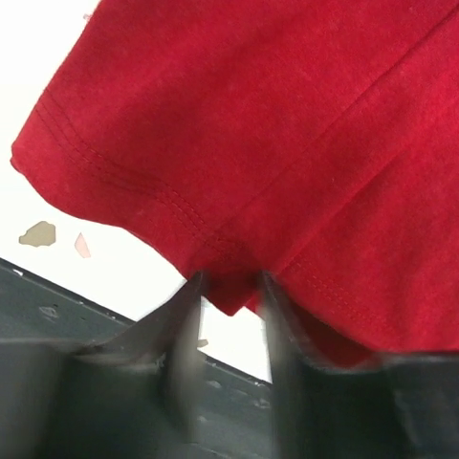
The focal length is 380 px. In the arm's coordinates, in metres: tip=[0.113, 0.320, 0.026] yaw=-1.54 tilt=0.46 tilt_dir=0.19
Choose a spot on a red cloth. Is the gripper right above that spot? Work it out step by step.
Red cloth: at (337, 145)
Where the gripper would land: (232, 277)
Offset right in the image ~ 0.036 m
Offset up in the image ~ 0.053 m
Image right, in the arm's axes = (cos(yaw), sin(yaw)) = (cos(-1.54), sin(-1.54)) = (0.031, -1.000)
Image up, in the arm's axes = (-sin(yaw), cos(yaw)) = (1.000, 0.031)
Move = offset right * image right + offset up * image up = 0.036 * (0.031, -1.000) + 0.053 * (1.000, 0.031) = (0.054, -0.034) m
Goal = tip + move = (0.113, 0.320) + (0.054, -0.034) = (0.167, 0.286) m
Distance to move = sqrt(0.054**2 + (-0.034)**2) = 0.064 m
Lined up (within 0.02 m)? 0.064 >= 0.02, so no
